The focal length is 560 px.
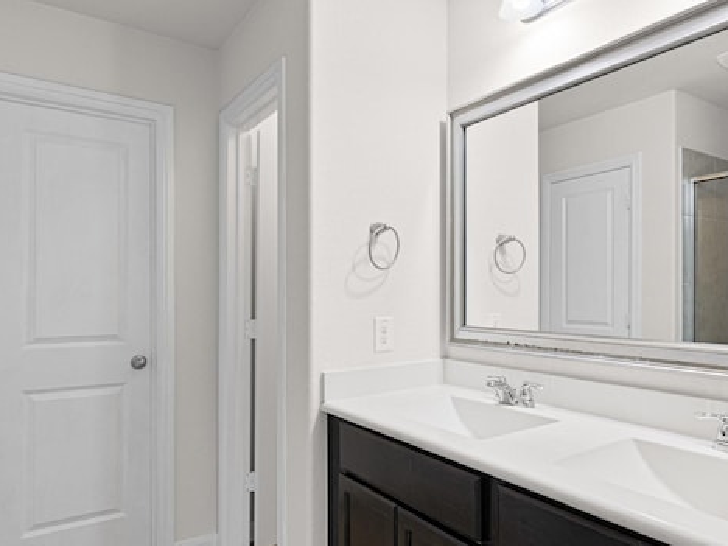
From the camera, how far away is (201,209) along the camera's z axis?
2.66 metres

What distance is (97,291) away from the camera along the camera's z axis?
2.46m

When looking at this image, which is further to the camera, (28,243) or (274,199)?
(274,199)

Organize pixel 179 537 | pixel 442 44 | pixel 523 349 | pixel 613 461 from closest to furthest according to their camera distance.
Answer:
pixel 613 461 → pixel 523 349 → pixel 442 44 → pixel 179 537

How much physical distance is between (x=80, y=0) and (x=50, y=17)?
17cm

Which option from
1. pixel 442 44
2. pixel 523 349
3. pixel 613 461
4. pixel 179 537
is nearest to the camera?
pixel 613 461

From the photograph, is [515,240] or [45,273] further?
[45,273]

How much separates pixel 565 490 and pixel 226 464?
1.93 meters

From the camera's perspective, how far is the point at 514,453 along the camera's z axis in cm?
120

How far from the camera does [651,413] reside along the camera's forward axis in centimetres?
140

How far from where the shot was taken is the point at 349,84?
1904 mm

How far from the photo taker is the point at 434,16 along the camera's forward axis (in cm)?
214

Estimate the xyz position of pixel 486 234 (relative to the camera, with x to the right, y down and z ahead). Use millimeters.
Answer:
(440, -138, 2003)

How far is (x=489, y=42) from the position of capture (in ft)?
6.47

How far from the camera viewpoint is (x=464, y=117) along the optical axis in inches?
81.1

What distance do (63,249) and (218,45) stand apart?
3.75 ft

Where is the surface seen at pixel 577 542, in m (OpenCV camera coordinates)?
(0.39, 0.49, 0.98)

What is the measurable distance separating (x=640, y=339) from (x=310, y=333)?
0.97m

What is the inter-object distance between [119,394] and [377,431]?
1.47m

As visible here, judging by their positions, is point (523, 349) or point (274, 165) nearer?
point (523, 349)

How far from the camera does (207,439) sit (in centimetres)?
264

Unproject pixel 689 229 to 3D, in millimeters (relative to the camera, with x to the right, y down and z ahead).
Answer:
(825, -110, 1387)

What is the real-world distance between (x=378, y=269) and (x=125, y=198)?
1274mm
